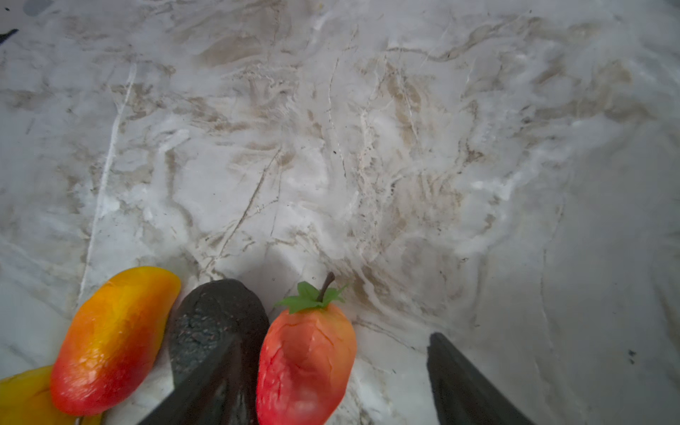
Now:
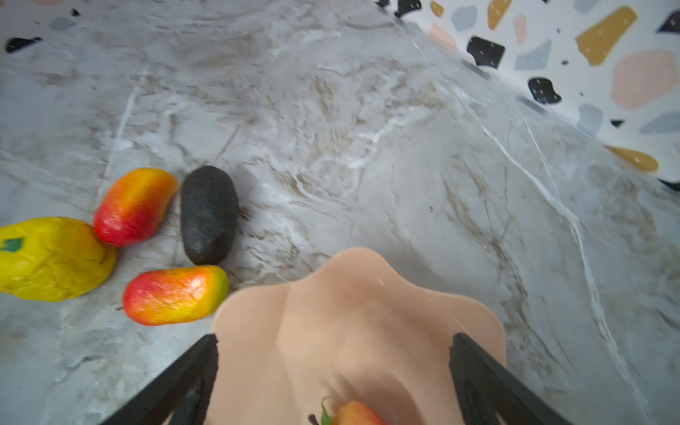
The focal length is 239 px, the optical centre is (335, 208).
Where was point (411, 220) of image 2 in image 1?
[588, 378]
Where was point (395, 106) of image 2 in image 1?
[543, 119]
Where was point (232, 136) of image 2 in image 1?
[256, 190]
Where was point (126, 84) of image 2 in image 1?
[109, 102]
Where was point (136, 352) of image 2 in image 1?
out of view
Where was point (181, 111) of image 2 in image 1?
[182, 145]
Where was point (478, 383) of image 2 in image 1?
on the gripper
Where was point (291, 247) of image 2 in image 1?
[359, 412]
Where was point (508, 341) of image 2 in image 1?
out of view
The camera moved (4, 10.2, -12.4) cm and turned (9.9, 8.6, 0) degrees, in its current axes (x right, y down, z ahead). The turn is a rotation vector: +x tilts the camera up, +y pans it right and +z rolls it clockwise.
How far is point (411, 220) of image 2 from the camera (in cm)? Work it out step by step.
Same point in image 1: (588, 378)
Lens distortion: small, but non-square pixels can throw off triangulation
Depth ≈ 26.2 cm
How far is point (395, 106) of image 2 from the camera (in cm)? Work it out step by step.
Same point in image 1: (543, 119)
Lens distortion: small
Corrected for the turn = (543, 119) rotated by (-9.9, -8.6, 0) degrees = (480, 170)
Disparity in x = 480 − 395 = 85 px
Pixels from centre = 480 − 335 = 145 px
Depth = (focal length × move right − pixels from centre × move ahead) ÷ disparity = (239 × 4 − 145 × (-12.4)) ÷ 85 = (956 − (-1798)) ÷ 85 = 2754 ÷ 85 = 32.4 cm
